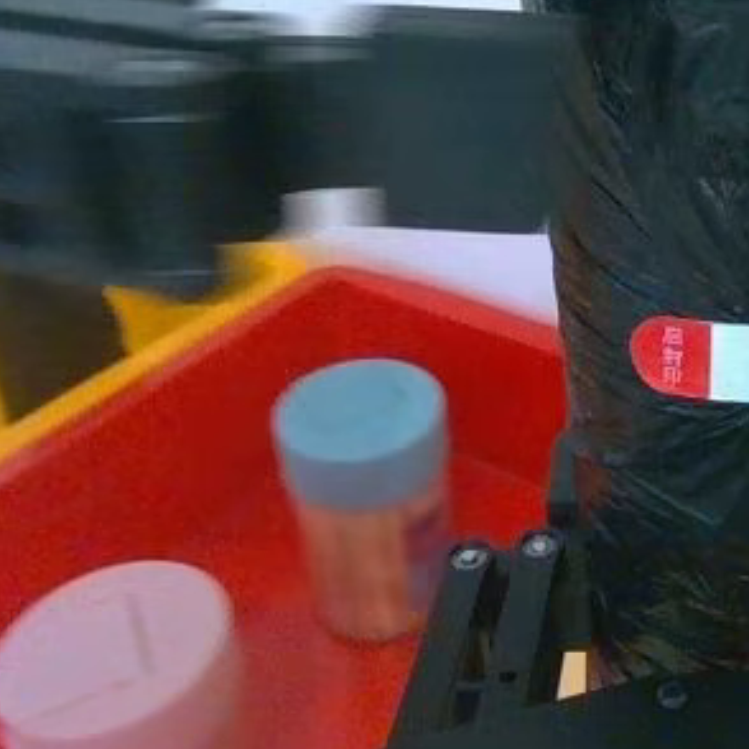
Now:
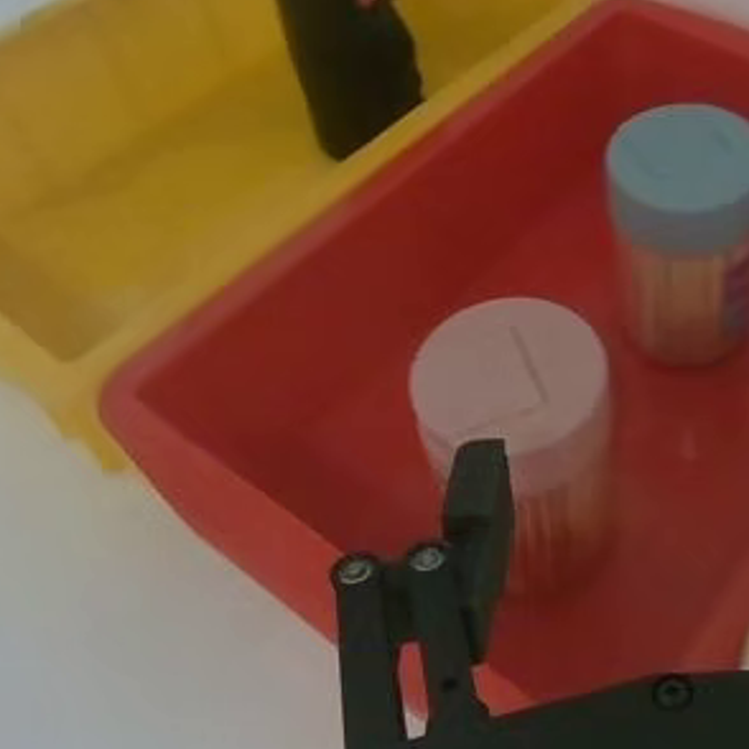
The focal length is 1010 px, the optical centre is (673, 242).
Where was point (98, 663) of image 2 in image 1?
out of view
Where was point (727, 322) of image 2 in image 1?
[417, 585]
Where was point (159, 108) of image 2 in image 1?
out of view
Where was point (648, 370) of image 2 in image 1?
[337, 648]
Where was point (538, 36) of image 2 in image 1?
[241, 305]
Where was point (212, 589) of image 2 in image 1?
out of view
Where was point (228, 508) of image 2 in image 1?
out of view
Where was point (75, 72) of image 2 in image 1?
out of view
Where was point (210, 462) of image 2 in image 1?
out of view
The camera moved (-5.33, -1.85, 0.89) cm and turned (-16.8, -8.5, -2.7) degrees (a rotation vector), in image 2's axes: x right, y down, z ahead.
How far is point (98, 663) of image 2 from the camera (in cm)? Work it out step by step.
Same point in image 1: out of view, so can't triangulate
Depth by eye: about 28.5 cm
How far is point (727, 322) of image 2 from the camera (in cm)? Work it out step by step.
Same point in image 1: (417, 585)
Lens distortion: small
Without the rotation = (417, 585) rotated by (16.8, 8.5, 2.7) degrees = (574, 264)
Disparity in x = 574 - 727 = -153 px
Pixels from centre = 574 - 673 = -99 px
Depth = (focal length * move right - pixels from centre * move ahead) / disparity = (1010 * (-5.33) - (-99) * 0.89) / (-153) = (-5383.3 - (-88.11)) / (-153) = -5295.19 / (-153) = 34.6 cm
